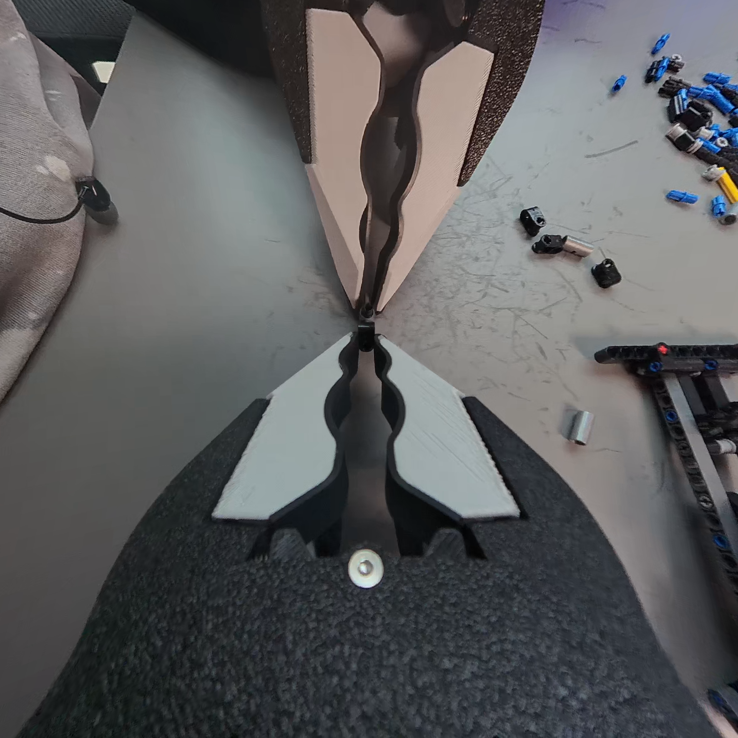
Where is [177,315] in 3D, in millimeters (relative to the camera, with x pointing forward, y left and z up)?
(153, 95, 26)

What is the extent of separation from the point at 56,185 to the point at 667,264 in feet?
1.071

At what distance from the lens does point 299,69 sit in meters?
0.103

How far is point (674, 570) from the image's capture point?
0.484ft

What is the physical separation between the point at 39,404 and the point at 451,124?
209 mm

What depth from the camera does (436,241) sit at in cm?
17.7

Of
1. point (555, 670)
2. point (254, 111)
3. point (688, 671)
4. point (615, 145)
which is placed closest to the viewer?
point (555, 670)

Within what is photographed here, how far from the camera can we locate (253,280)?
0.161 m

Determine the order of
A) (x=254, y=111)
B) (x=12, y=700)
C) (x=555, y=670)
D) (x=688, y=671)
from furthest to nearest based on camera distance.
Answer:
(x=254, y=111) > (x=688, y=671) > (x=12, y=700) > (x=555, y=670)

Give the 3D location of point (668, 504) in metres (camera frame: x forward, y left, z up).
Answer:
(0.155, -0.150, -0.068)

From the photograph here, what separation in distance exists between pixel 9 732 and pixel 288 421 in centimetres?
16.0

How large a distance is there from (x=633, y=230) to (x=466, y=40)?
15.9 cm

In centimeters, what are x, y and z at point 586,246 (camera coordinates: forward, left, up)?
(17.6, -12.4, 7.0)

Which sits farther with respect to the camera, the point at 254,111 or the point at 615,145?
the point at 615,145

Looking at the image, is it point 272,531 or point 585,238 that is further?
point 585,238

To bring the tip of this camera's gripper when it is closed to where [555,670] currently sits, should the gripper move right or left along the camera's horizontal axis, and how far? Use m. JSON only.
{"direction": "right", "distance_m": 0.025}

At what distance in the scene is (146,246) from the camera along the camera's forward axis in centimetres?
15.9

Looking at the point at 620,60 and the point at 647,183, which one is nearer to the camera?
the point at 647,183

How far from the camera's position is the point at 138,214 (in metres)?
0.163

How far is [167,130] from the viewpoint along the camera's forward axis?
6.92 inches

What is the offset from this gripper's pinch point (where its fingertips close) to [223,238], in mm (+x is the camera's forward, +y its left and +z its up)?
(12, 78, 55)

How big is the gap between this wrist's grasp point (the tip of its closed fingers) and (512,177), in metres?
0.144

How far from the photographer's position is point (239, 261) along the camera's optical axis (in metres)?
0.163

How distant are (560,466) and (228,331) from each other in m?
0.179

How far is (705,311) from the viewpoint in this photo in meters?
0.183

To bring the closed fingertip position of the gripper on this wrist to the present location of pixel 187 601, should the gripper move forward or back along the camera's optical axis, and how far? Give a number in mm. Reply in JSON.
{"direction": "back", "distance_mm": 105}

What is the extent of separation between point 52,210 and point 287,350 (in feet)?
0.390
